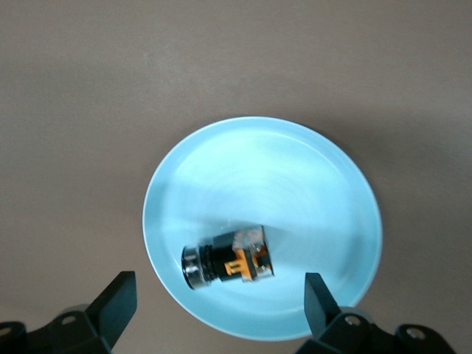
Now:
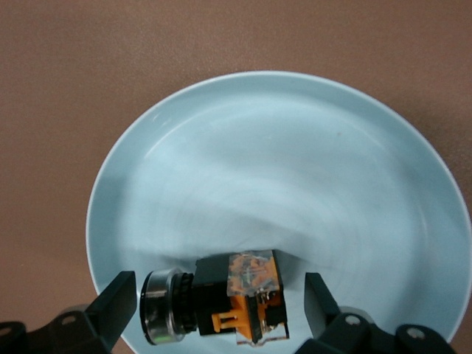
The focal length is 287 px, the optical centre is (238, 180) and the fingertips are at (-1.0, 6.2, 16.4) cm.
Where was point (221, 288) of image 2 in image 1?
[229, 248]
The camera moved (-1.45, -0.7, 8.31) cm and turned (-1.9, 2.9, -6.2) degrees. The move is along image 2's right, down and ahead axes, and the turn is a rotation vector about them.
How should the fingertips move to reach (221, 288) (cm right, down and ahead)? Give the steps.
Same point in image 1: (229, 248)
Lens distortion: small
Without the rotation = (229, 248) rotated by (1.9, -2.9, 6.2) degrees = (208, 236)
Disparity in y = 236 − 288 = -52 px
Pixels from centre = 236 − 180 = 56 px
Depth = (focal length × move down − pixels from centre × move ahead) / disparity = (287 × (-0.7) − 56 × 8.31) / (-52) = (-200.9 − 465.36) / (-52) = -666.26 / (-52) = 12.8 cm
Right of the camera = (x − centre x) × depth / focal length = (221 − 238) × 12.8 / 287 = -0.8 cm
Down from the camera = (y − centre y) × depth / focal length = (288 − 180) × 12.8 / 287 = 4.8 cm
Offset = (right, down, depth) − fingertips = (-0.8, 4.8, 12.8) − (-1.0, 6.2, 16.4) = (0.2, -1.4, -3.6) cm
Between the fingers? maybe
